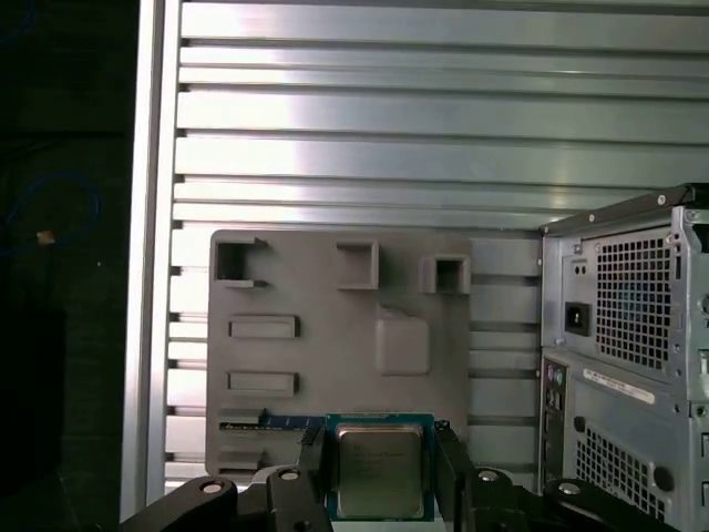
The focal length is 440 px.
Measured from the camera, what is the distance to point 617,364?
27.3 centimetres

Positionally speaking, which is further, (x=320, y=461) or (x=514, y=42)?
(x=514, y=42)

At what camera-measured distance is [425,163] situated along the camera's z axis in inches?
14.79

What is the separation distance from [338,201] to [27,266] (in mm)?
1254

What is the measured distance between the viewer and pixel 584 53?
1.238 feet

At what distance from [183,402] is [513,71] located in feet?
1.32

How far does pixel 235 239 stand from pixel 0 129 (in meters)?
1.34

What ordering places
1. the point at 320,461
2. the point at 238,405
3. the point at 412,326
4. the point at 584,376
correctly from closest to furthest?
1. the point at 320,461
2. the point at 412,326
3. the point at 584,376
4. the point at 238,405

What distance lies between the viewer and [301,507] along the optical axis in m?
0.09

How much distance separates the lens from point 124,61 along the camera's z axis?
1.24 meters

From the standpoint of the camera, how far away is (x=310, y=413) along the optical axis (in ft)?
1.20

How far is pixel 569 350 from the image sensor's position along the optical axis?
340 mm

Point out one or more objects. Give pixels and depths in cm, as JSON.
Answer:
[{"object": "slotted aluminium table", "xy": [389, 133], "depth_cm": 37.7}, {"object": "computer case", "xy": [626, 366], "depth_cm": 26.2}, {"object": "cpu", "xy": [379, 470], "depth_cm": 14.3}, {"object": "grey fixture plate", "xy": [334, 323], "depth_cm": 36.6}]

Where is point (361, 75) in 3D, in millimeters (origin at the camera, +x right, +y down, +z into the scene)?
(6, -169, 377)

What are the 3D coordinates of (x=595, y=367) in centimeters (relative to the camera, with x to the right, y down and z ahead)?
(15.8, 6.3, 28.6)

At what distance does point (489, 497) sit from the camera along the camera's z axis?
97mm

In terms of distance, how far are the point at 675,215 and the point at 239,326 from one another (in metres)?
0.30

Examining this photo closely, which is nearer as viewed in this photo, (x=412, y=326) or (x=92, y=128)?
(x=412, y=326)
